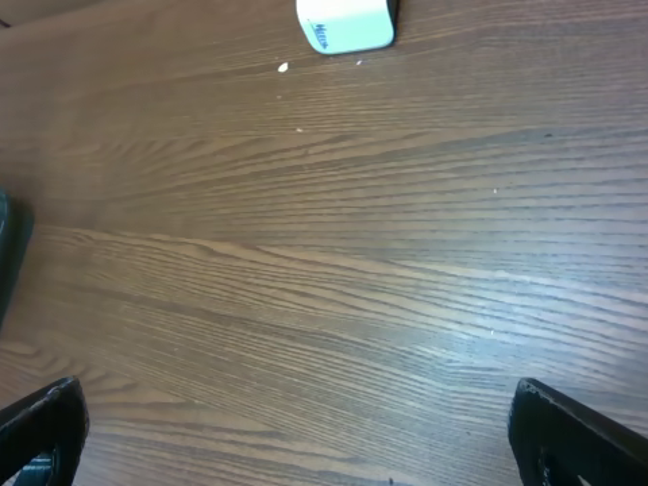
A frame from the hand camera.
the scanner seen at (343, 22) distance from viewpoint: 16.4 inches.
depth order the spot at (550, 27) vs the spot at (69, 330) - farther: The spot at (69, 330).
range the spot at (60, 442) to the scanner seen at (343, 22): 16.6 inches.
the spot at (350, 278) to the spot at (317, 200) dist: 3.4 inches.
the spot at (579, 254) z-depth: 12.9 inches.
